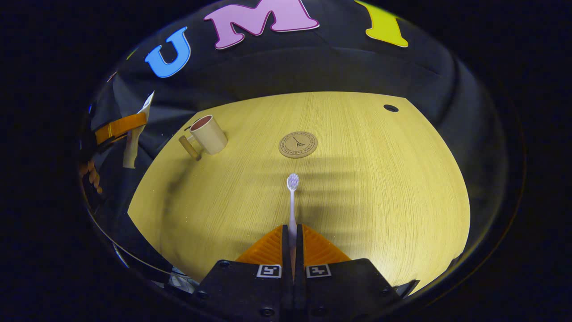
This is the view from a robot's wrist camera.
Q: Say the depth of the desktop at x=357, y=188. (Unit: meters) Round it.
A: 0.24 m
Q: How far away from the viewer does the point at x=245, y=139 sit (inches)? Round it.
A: 16 in
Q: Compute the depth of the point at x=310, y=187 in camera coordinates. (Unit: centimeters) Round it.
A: 26 cm
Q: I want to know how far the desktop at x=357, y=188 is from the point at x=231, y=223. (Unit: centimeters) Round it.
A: 25 cm
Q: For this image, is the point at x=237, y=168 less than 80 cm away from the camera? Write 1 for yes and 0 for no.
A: 1
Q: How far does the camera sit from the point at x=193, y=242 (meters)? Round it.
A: 0.22 m
